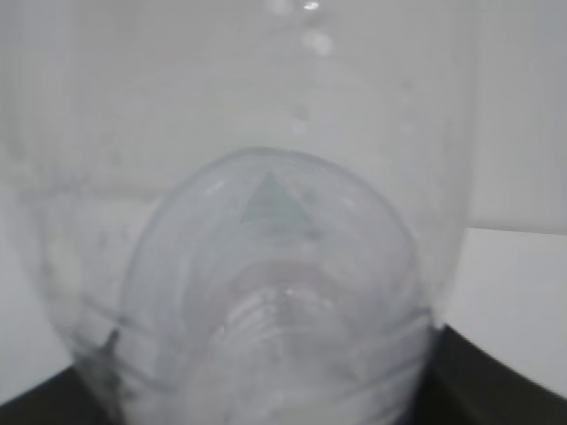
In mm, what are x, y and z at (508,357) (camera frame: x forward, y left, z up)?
(342, -168, -108)

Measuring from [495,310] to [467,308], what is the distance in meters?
0.022

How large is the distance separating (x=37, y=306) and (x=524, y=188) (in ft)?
1.573

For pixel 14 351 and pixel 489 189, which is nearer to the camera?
pixel 14 351

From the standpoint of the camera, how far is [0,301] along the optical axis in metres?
0.387

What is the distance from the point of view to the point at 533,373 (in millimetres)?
330

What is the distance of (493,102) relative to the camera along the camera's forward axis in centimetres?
42.3

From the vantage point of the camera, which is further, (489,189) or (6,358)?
(489,189)

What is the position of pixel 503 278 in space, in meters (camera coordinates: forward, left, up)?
(0.414, -0.201, -0.060)

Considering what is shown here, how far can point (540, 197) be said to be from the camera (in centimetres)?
47.8

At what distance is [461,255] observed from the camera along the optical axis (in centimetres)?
44.0

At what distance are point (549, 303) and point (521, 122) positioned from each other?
17.0 cm

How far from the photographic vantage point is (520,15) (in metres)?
0.381

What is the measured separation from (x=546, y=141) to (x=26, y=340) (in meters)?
0.492

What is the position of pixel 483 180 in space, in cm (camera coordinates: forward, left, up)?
(47.3, -21.0, 3.4)

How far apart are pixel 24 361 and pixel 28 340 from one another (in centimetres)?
2.0

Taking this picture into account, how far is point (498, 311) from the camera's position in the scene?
1.246 ft

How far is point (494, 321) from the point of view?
1.218 ft

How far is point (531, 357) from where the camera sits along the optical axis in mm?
341

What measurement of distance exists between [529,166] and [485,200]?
0.180ft
